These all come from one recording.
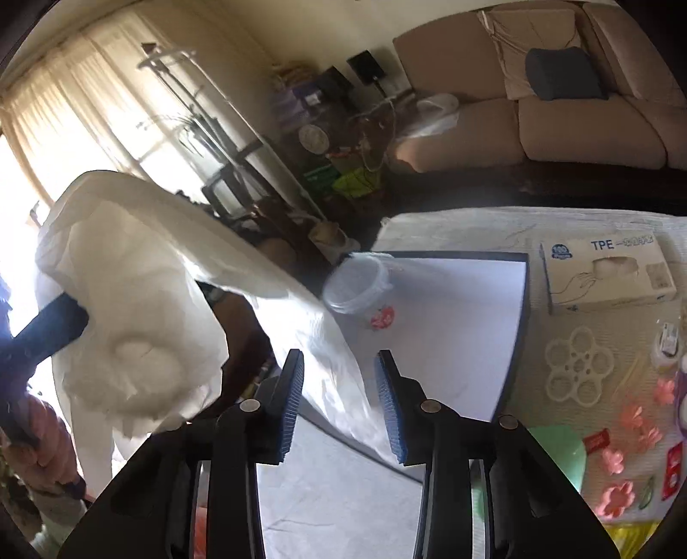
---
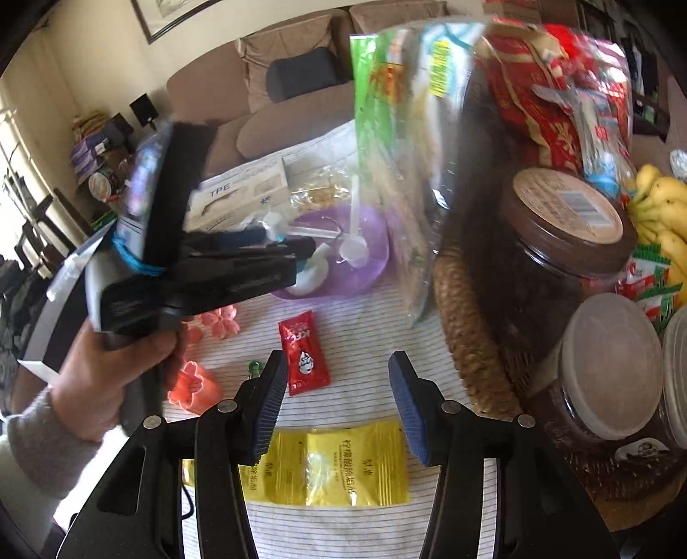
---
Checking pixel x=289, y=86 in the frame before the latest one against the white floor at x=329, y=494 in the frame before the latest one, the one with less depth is the white floor at x=329, y=494 in the frame before the latest one.
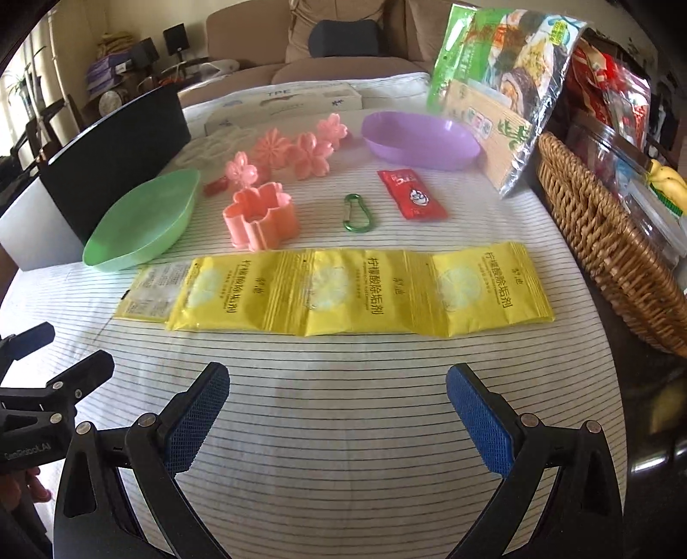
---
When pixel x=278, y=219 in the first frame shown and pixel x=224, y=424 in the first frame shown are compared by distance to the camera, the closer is pixel x=224, y=424 in the first frame shown.
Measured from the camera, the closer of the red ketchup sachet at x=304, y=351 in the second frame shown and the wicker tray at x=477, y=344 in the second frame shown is the wicker tray.
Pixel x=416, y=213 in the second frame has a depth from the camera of 0.18m.
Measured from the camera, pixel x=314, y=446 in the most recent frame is 0.10m away.
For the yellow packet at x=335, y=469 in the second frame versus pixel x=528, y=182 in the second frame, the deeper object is the yellow packet at x=335, y=469 in the second frame.
